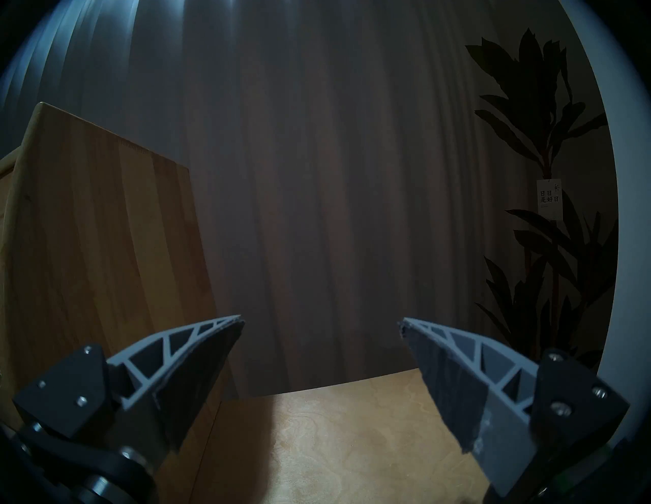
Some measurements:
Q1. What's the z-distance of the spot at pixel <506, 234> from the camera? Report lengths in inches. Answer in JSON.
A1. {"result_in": 39.2}

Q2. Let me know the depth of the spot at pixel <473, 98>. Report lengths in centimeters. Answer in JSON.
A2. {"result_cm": 89.6}

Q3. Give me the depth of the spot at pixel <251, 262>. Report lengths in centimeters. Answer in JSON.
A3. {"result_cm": 92.9}

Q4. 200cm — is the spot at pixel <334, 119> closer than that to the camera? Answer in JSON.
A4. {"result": true}

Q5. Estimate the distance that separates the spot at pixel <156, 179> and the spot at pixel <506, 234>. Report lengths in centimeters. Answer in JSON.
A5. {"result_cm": 123.3}

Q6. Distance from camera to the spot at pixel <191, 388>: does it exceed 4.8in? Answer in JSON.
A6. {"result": false}

